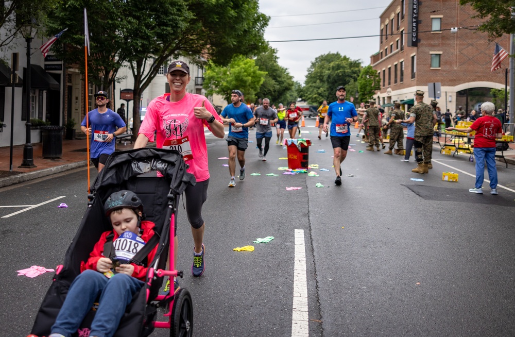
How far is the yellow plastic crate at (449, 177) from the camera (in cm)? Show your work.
Edge pixels: (442, 176), (458, 177)
Actual span ≈ 40.0 cm
Apparent span = sqrt((458 - 442)^2 + (177 - 176)^2) = 16 px
Focal length ≈ 510 px
Distance = focal length * actual span / apparent span = 510 * 40.0 / 16 = 1275.0 cm
